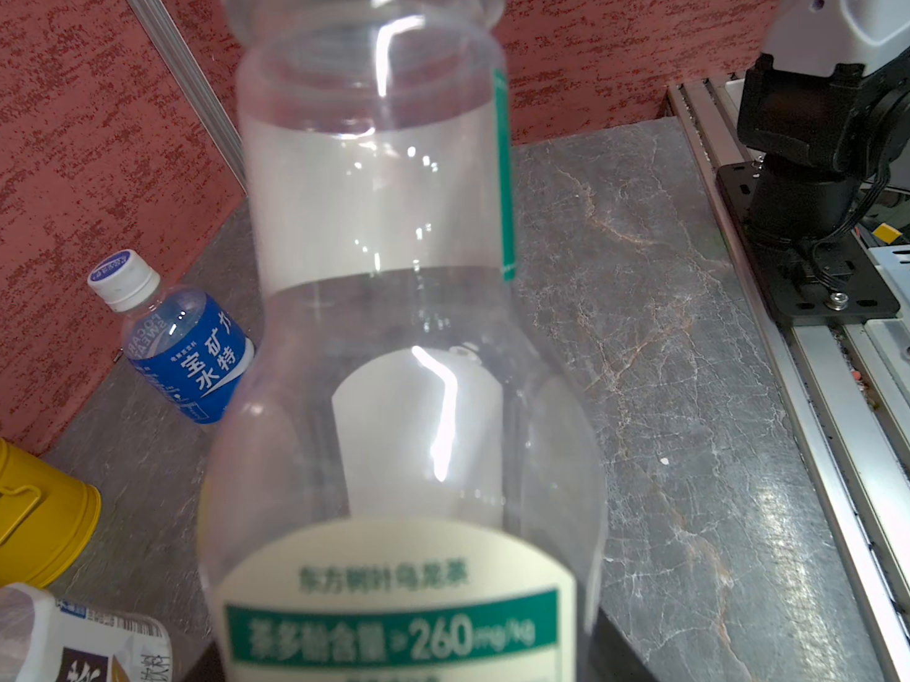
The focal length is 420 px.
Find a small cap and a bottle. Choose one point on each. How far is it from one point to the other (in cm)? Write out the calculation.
Small cap: at (122, 281), depth ≈ 24.2 cm
Bottle: at (184, 342), depth ≈ 26.2 cm
Difference in the image plane ≈ 4.3 cm
Depth difference = 26.2 - 24.2 = 2.0 cm
Distance = sqrt(difference in the image plane^2 + depth difference^2) = sqrt(4.3^2 + 2.0^2) = 4.7 cm
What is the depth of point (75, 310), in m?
0.549
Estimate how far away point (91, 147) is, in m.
0.576
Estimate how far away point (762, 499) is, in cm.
25.4
